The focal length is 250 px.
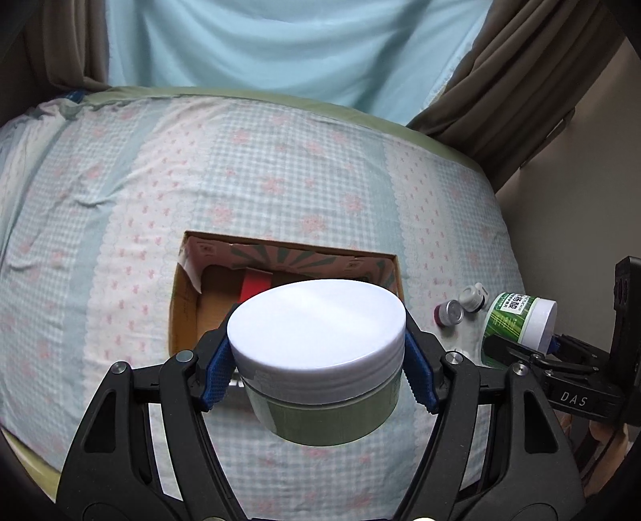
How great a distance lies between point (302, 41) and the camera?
605 mm

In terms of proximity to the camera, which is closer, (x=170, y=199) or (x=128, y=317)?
(x=128, y=317)

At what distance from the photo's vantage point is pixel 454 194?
0.633 meters

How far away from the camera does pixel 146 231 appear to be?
0.355 meters

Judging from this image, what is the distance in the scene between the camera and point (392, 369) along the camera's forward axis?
82mm

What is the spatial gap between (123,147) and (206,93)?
0.262m

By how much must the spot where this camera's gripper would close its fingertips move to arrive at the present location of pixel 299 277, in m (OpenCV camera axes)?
(-0.035, 0.017, 0.276)

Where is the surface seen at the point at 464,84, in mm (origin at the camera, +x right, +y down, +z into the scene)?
(442, -498, 542)

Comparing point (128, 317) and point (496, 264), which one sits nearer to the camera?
point (128, 317)

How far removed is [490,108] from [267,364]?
2.948 feet

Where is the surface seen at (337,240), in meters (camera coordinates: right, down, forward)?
(0.031, -0.012, 0.460)

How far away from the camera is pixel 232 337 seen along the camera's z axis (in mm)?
87

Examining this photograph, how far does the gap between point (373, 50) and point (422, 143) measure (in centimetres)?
37.8

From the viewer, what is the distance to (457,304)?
44.3cm

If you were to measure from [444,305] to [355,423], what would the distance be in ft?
1.437

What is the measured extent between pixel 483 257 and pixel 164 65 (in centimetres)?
124.8

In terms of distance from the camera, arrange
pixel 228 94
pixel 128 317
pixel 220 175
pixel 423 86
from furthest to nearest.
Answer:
pixel 423 86 > pixel 228 94 > pixel 220 175 > pixel 128 317

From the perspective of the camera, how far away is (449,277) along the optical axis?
508mm

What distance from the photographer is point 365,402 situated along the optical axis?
0.077 m

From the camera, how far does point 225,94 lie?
1.744ft

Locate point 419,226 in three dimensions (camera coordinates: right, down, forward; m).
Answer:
(0.228, -0.046, 0.539)

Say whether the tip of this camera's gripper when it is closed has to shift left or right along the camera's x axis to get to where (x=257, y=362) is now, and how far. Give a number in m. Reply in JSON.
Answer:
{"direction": "left", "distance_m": 0.021}

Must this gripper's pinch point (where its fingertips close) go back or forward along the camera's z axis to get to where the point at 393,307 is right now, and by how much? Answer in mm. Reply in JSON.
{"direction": "back", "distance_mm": 30}

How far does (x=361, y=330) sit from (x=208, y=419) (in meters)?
0.343

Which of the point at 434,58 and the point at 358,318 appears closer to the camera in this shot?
the point at 358,318

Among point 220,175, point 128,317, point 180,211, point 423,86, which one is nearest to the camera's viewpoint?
point 128,317

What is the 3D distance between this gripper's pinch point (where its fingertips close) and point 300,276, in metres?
0.278
